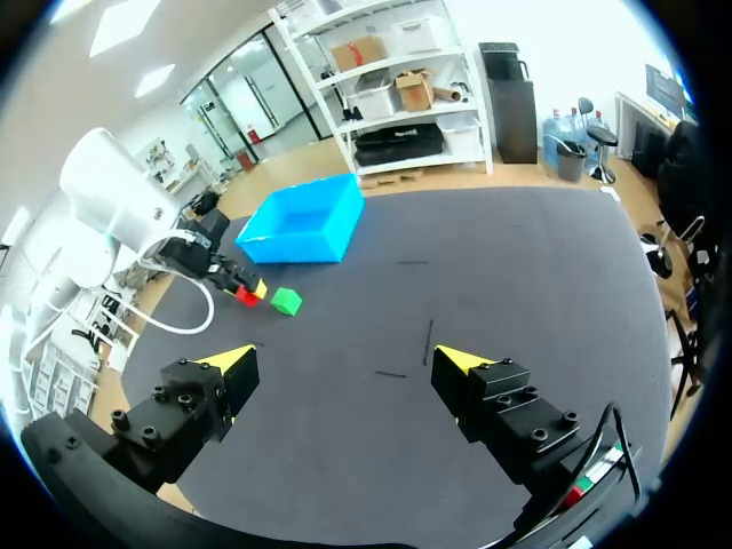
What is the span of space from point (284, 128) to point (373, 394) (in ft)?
13.81

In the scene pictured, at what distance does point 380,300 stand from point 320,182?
280 mm

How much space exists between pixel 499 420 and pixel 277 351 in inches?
13.02

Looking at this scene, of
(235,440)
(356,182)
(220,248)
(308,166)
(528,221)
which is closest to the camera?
(235,440)

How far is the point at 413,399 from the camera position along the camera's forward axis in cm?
22.3

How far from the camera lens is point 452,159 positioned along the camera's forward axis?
61.80 inches

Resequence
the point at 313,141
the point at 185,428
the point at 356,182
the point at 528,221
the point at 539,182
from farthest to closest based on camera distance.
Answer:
the point at 313,141 > the point at 539,182 > the point at 356,182 > the point at 528,221 > the point at 185,428

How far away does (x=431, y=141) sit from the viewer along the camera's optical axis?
1576 mm

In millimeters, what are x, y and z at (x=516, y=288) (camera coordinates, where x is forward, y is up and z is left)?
(252, -28, -204)

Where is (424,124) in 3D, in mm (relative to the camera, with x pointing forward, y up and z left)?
(1687, 1175, -592)

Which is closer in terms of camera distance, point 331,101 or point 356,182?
point 356,182

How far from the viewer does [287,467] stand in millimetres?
207

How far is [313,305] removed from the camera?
1.194ft

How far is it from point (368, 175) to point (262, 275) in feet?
5.75

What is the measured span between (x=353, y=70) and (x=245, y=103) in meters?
3.07

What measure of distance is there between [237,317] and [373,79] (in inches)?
68.64

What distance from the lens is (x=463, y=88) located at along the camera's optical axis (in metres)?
1.26

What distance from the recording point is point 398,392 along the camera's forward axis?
0.769 ft

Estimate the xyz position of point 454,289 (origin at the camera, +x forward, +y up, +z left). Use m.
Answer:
(0.290, -0.030, -0.129)

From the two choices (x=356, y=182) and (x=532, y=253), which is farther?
(x=356, y=182)

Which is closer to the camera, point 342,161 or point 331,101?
point 342,161

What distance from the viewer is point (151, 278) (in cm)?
276.2

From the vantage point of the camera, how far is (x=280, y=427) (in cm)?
24.8
